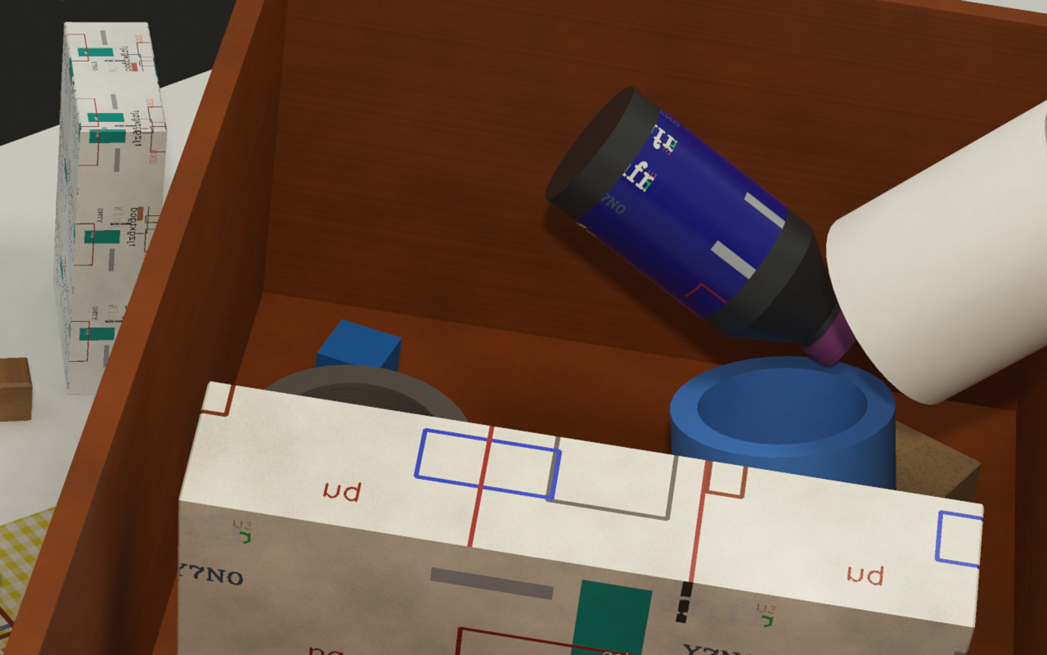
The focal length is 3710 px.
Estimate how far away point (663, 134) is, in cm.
163.8
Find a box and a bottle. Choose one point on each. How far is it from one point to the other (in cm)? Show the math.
Box: pixel (104, 187), depth ≈ 168.9 cm
Bottle: pixel (699, 228), depth ≈ 163.7 cm
Gap across the image ≈ 27.0 cm
Depth gap = 168.9 - 163.7 = 5.2 cm
Straight-line distance = √(gap across the image² + depth gap²) = √(27.0² + 5.2²) = 27.5 cm
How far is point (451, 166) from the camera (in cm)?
178.1
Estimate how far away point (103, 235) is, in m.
1.704
